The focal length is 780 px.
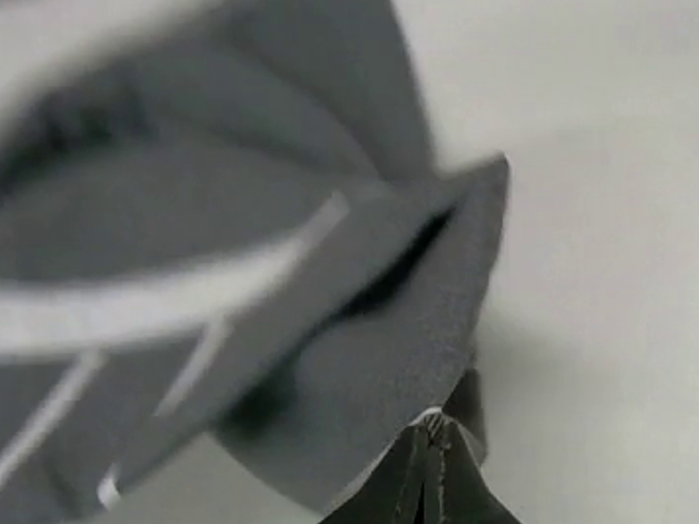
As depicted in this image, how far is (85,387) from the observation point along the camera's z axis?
285mm

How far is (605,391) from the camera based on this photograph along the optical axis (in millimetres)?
304

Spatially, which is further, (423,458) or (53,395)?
(53,395)

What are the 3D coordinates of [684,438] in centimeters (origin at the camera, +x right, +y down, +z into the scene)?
(12.9, 6.8, 28.1)

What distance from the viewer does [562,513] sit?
0.975 feet

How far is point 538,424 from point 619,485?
0.043 m

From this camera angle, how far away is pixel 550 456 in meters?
0.308

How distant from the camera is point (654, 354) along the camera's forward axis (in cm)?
29.8

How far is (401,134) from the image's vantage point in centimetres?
39.1

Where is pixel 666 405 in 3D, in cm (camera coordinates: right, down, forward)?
(12.5, 5.6, 28.9)

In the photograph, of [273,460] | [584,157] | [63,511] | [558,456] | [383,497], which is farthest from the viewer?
[584,157]

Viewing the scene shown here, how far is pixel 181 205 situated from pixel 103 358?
6.2 centimetres

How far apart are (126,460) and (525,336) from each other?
16.8cm

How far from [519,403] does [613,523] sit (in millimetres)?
64

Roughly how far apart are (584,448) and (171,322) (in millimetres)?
166

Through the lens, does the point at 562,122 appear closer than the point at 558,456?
No

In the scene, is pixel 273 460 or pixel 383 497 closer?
pixel 383 497

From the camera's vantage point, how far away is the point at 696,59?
0.332 meters

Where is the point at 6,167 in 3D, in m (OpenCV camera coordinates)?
(-0.130, -0.035, 0.324)

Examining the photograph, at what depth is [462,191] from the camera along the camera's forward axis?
231mm

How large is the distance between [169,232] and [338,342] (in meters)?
0.091

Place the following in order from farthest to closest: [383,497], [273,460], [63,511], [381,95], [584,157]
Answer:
[381,95] → [584,157] → [63,511] → [273,460] → [383,497]

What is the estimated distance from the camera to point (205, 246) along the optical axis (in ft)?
0.939
